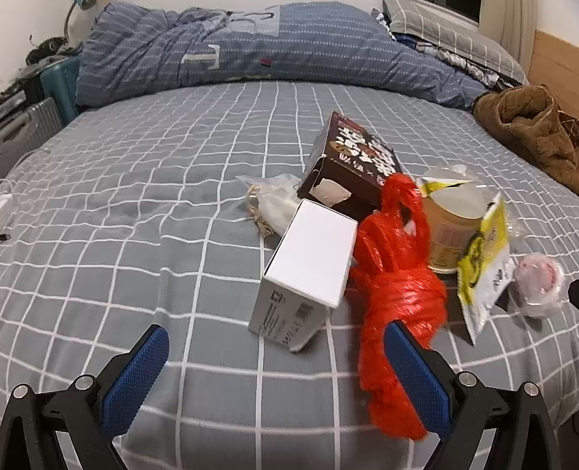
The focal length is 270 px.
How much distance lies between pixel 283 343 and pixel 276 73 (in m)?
0.812

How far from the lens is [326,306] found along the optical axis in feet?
0.408

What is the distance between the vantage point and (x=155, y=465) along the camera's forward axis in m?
0.101

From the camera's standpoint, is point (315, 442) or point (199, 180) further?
point (199, 180)

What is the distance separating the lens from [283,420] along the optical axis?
130mm

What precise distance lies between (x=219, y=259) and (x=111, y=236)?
5.17 inches

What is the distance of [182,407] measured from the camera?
0.419 ft

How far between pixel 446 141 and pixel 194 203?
0.513 meters

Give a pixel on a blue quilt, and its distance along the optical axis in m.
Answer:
(269,48), 0.658 m

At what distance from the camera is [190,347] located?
0.513 ft

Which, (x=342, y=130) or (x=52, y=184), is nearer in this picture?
(x=342, y=130)

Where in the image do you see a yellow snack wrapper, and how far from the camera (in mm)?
[487, 251], 177 mm

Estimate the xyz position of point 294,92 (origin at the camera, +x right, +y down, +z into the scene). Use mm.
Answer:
(19, -390, 652)

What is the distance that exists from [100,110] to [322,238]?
0.949 meters

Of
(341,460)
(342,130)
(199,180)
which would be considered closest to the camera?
(341,460)

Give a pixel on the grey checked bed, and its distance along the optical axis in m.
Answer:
(149, 230), 0.239 m

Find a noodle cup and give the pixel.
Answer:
[450, 230]

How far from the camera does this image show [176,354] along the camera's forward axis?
15.2cm

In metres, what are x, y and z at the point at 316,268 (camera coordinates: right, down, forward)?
(0.014, 0.017, 0.136)

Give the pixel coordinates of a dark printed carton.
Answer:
(355, 157)

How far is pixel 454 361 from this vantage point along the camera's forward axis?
0.498 ft

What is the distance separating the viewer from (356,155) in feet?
0.721

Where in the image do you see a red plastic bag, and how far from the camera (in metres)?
(396, 290), 0.137 metres
